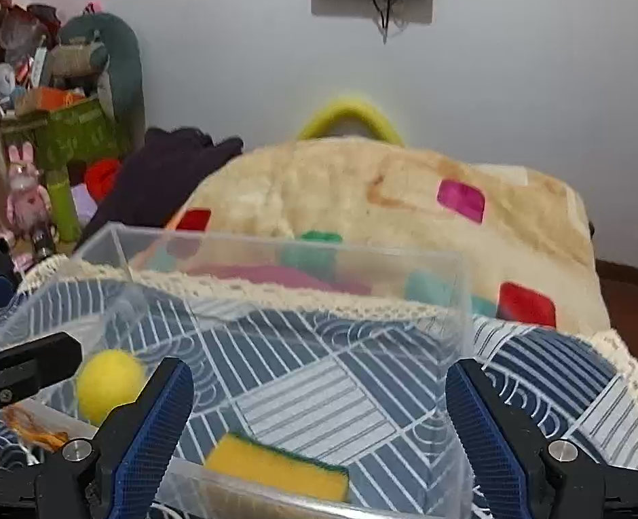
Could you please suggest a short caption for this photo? Robot gripper over a clear plastic bin
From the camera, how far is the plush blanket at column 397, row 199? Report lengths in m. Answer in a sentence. The distance between the lens and the plush blanket at column 397, row 199 is 0.65 m.
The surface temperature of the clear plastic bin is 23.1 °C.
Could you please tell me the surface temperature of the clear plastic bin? The surface temperature of the clear plastic bin is 23.1 °C.
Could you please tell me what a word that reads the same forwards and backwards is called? A word that reads the same in both directions is called a palindrome.
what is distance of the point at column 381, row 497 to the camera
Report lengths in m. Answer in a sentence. The distance between the camera and the point at column 381, row 497 comes out to 0.19 m.
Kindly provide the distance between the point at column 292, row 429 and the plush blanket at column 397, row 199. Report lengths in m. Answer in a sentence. Measured point to point, the point at column 292, row 429 and the plush blanket at column 397, row 199 are 0.49 m apart.
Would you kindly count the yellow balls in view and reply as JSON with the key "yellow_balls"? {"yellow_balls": 1}
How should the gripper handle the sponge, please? Grip it gently by its sides, since it is soft and will squash under pressure.
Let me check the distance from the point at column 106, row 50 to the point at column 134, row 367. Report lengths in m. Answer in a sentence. The point at column 106, row 50 and the point at column 134, row 367 sit about 1.63 m from each other.
